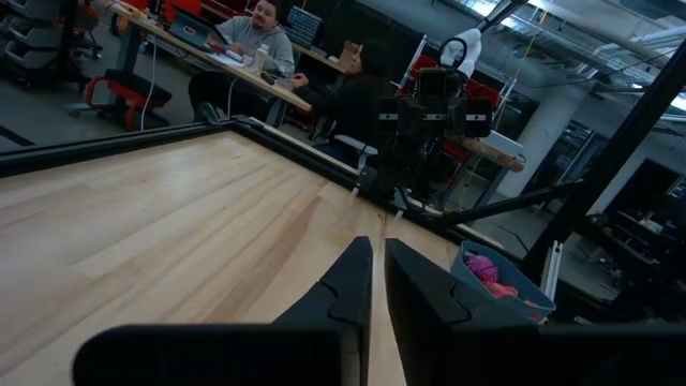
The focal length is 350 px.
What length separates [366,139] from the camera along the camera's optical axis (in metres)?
2.039

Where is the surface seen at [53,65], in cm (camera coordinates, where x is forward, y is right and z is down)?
(244.6, -208.2, -92.7)

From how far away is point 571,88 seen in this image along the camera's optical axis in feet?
15.672

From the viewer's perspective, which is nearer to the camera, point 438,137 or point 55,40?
point 438,137

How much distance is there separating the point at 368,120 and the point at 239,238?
168.1 centimetres

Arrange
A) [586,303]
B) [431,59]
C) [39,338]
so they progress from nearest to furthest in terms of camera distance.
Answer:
[39,338] < [586,303] < [431,59]

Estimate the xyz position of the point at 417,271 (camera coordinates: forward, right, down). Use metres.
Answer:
(0.081, 0.017, 0.018)

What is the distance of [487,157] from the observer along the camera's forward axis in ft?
7.763

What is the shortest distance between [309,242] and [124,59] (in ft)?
9.032

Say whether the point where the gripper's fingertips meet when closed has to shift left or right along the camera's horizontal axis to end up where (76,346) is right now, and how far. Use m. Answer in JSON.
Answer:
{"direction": "left", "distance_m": 0.190}

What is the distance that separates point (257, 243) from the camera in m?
0.423

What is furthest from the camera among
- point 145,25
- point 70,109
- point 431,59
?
point 431,59

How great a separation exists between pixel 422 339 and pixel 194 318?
27.1 centimetres

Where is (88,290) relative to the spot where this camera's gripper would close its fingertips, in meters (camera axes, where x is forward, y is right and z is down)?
(0.160, -0.212, 0.055)

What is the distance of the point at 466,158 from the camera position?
110.43 inches

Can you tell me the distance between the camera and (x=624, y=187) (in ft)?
17.064

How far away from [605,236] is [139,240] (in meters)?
1.014

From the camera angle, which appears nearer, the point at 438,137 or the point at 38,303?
the point at 38,303

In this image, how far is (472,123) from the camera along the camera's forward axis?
1.836 ft

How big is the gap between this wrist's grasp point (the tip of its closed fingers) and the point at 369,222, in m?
0.521

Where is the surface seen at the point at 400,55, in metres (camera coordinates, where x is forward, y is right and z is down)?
(4.749, 0.755, -1.933)

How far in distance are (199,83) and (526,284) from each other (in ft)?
8.261

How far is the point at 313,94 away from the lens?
2096 mm

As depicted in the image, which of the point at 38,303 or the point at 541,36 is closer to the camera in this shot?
the point at 38,303

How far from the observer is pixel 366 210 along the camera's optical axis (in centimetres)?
67.6

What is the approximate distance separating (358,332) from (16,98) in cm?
307.7

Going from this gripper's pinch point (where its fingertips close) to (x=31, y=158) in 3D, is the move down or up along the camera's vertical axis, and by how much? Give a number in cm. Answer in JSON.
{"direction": "up", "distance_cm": 5.9}
